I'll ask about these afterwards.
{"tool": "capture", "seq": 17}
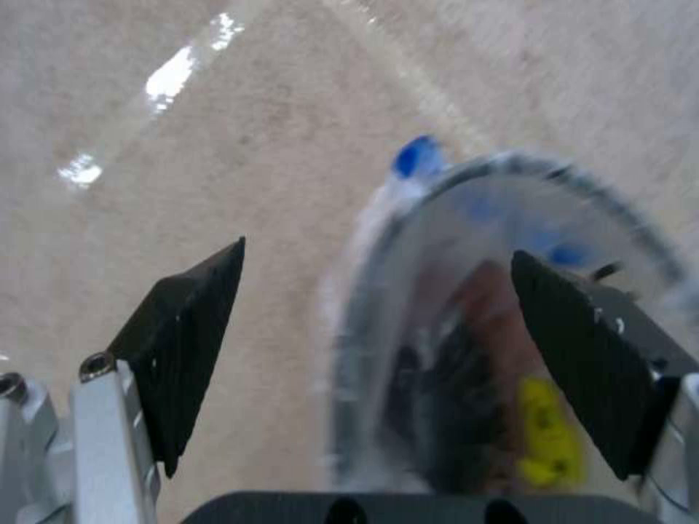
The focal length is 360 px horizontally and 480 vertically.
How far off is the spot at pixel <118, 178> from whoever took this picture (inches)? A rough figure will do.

Roughly 19 inches

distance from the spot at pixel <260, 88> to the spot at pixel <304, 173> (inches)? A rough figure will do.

Roughly 5 inches

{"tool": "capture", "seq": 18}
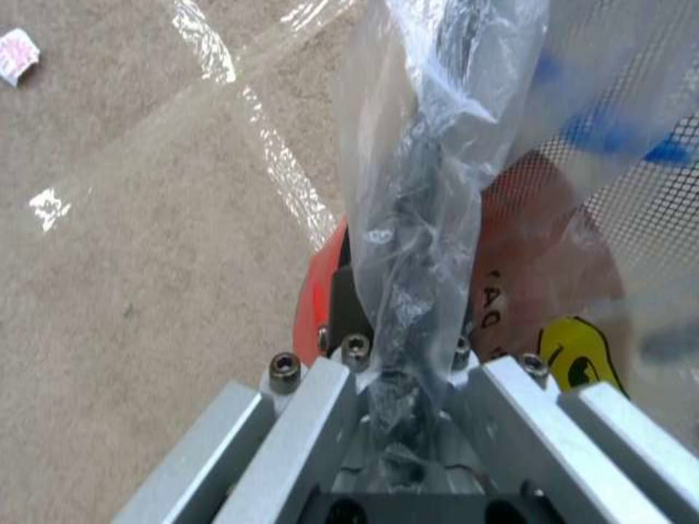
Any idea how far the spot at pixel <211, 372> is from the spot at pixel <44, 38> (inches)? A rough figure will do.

Roughly 15 inches

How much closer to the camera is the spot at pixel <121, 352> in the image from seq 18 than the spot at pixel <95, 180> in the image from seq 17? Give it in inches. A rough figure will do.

3 inches

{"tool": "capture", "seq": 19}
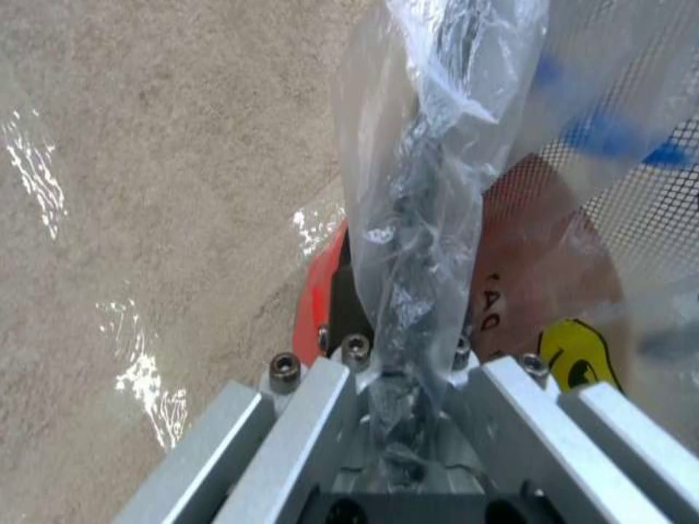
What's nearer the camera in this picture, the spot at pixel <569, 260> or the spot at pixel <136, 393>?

The spot at pixel <569, 260>

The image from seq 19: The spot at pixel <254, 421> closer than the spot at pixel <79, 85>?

Yes

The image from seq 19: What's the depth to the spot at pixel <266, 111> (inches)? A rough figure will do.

Roughly 18 inches

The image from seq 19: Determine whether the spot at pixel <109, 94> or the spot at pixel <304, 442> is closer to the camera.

The spot at pixel <304, 442>

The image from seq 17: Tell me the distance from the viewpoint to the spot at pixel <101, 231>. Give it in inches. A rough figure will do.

Roughly 18 inches

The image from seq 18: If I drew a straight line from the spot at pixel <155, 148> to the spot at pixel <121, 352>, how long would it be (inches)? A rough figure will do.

Roughly 8 inches

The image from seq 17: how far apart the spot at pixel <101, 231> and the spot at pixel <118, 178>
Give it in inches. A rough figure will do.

Roughly 2 inches

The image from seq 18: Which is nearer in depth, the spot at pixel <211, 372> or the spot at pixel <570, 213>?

The spot at pixel <570, 213>

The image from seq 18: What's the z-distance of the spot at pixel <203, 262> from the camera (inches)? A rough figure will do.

Roughly 17 inches

